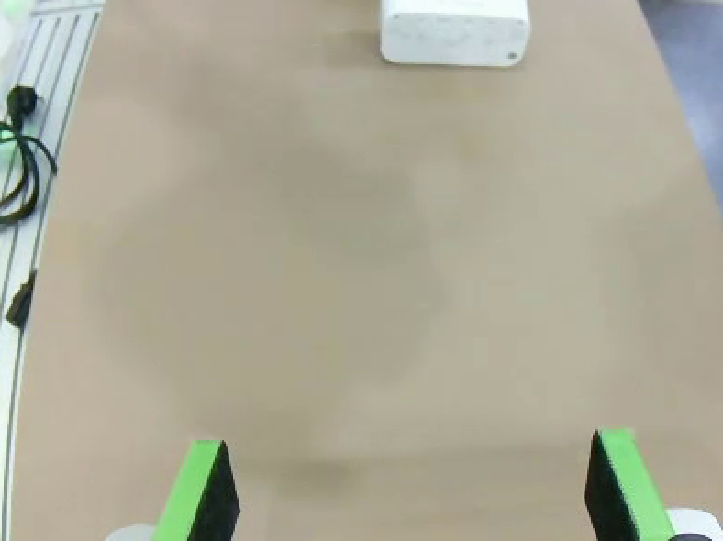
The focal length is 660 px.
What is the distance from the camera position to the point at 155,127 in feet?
1.915

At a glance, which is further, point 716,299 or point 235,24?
point 235,24

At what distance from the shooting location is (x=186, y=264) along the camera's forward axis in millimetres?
520

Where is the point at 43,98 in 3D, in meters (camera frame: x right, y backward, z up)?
(-0.410, -0.773, 0.218)

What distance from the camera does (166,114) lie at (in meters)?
0.591

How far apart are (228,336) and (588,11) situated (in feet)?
1.675

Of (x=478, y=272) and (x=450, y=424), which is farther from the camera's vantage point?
(x=478, y=272)

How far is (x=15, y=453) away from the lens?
446mm

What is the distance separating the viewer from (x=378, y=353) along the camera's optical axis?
489 mm

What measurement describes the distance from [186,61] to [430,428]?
41.7cm

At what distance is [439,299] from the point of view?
50.9cm

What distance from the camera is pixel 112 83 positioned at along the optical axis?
23.97 inches

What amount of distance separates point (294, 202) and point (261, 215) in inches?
1.15

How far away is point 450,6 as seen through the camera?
55.9cm

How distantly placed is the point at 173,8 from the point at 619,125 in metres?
0.472

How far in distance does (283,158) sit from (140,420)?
0.249 meters

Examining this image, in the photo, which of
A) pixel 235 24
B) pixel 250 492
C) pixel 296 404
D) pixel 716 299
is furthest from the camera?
pixel 235 24

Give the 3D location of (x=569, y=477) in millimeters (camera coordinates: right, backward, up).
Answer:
(147, -445, -148)

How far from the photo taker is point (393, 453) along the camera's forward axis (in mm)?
454

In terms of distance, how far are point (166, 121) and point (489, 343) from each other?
0.347 metres

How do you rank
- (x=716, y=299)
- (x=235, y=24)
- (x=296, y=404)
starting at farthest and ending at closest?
1. (x=235, y=24)
2. (x=716, y=299)
3. (x=296, y=404)

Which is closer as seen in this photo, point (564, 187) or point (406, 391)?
point (406, 391)

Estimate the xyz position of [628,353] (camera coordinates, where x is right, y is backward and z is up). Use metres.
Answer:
(0.206, -0.488, -0.065)
